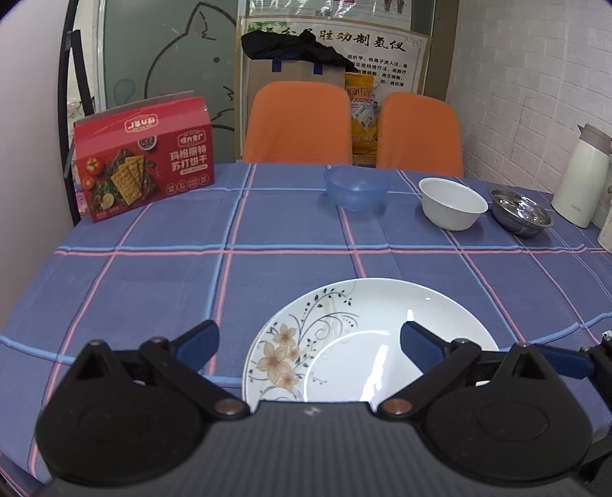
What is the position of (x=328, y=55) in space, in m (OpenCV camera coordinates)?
(0.051, -0.845, 0.996)

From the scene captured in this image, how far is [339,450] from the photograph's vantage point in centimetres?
4.7

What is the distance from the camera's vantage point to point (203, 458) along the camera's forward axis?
0.136 feet

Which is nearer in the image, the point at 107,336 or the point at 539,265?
the point at 107,336

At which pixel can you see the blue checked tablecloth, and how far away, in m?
(268,268), 0.307 m

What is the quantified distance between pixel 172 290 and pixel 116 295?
6.9cm

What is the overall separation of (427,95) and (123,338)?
5.321 feet

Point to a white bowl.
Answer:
(451, 203)

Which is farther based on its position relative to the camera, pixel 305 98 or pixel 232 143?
pixel 232 143

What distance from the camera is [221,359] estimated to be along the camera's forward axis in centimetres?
21.2

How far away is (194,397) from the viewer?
6.2cm

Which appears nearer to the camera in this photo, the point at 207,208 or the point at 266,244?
the point at 266,244

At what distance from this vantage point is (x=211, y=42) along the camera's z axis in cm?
106.8

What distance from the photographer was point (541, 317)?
0.862 feet

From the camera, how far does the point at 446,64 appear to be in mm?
1149

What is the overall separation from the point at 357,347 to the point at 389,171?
1.478 ft

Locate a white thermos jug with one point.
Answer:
[581, 180]

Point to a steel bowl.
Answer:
(520, 210)

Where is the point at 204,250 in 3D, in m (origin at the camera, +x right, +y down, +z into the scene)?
(-0.134, -0.004, 0.323)

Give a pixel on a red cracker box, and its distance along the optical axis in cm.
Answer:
[145,157], 36.1 cm

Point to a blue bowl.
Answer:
(355,187)

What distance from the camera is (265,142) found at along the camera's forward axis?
0.91m

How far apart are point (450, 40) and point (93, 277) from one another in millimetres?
1701
